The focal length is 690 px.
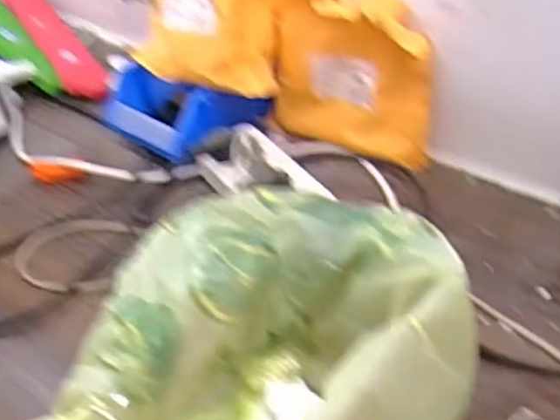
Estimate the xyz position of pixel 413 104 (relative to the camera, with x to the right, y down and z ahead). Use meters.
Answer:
(0.128, -0.102, 0.662)

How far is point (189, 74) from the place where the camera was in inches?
27.71

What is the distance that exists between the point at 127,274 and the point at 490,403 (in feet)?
0.88

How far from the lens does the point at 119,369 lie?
0.40 m

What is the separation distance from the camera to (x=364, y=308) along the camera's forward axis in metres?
0.46

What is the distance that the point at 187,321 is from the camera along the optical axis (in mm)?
429

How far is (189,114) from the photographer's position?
711 mm

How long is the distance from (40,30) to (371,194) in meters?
0.56

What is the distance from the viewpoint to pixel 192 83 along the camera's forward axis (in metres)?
0.71

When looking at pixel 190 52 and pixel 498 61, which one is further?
pixel 190 52

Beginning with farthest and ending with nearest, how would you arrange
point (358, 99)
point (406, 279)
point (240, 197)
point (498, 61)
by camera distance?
point (358, 99) > point (498, 61) > point (240, 197) > point (406, 279)

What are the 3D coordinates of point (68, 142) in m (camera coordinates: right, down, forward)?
(-0.246, -0.078, 0.809)

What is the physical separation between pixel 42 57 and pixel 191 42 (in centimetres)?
30.8

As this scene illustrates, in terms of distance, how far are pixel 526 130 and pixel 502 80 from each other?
0.05 m

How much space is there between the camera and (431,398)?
41.4cm

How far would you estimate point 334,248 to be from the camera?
1.500 ft

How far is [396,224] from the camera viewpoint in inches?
18.45

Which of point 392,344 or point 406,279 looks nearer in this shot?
point 392,344

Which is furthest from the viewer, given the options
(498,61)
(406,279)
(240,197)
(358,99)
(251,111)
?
(251,111)

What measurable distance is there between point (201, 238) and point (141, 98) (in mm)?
368

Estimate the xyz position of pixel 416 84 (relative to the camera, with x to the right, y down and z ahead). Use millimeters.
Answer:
(128, -117, 646)

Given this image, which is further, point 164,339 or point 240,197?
point 240,197

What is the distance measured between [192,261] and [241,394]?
0.339 feet
